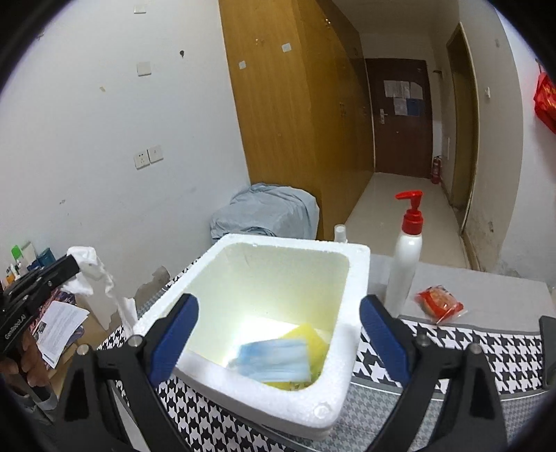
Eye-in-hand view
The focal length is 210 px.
* **point x=324, y=326-to-point x=245, y=116 depth gap:** 109.5 cm
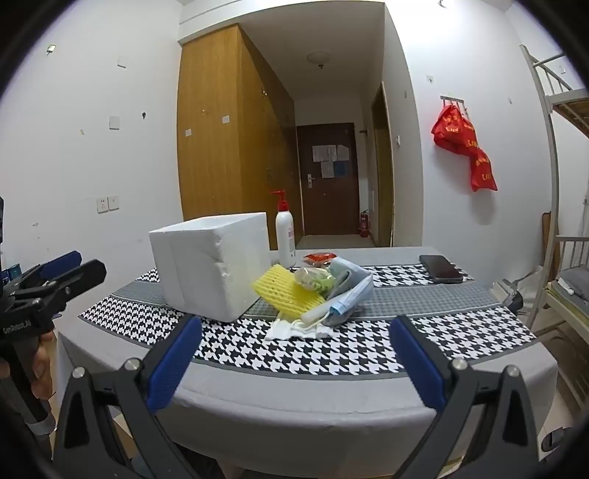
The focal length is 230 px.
* **point x=426, y=371-to-point x=478, y=298 depth gap:** 26.1 cm
